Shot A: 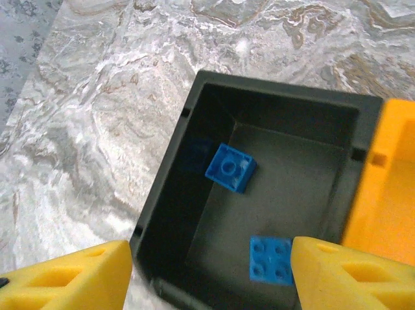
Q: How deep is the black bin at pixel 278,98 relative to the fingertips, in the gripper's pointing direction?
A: ~9.3 cm
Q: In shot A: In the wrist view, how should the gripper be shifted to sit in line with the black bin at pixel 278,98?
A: 4.5 cm right and 3.5 cm up
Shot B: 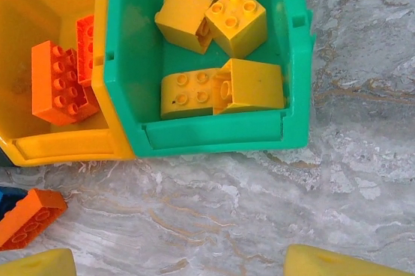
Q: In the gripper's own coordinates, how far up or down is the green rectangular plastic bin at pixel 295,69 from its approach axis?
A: 4.5 cm up
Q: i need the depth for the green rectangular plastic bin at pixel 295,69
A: ~15.4 cm
